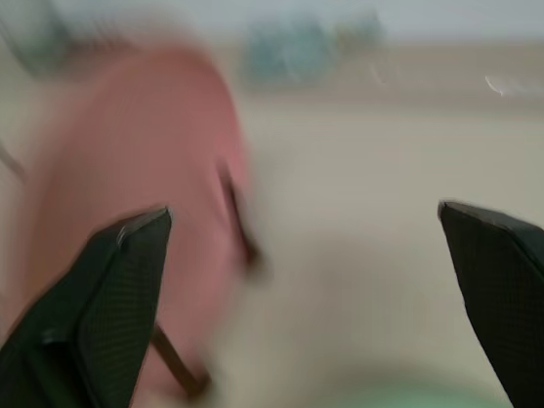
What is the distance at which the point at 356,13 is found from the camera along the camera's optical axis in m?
0.539

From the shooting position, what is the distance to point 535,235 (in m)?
0.072

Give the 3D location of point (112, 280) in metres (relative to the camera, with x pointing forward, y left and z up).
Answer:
(0.067, 0.028, -0.013)

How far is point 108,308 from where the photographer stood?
0.066m

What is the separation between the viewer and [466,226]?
9.0 centimetres

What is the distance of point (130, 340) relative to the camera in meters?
0.074

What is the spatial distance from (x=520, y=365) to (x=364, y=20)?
0.561m

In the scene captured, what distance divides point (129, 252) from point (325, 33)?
1.846 feet

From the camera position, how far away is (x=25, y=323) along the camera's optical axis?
58mm

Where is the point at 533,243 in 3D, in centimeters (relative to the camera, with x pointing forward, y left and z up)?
(7.0, -4.8, -0.7)

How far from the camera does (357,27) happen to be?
1.800 feet

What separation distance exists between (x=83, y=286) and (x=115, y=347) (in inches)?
0.54

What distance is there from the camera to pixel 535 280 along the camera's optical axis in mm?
66

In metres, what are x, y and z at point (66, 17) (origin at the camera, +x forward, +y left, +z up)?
(0.642, 0.352, 0.321)

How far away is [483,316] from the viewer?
0.082 m
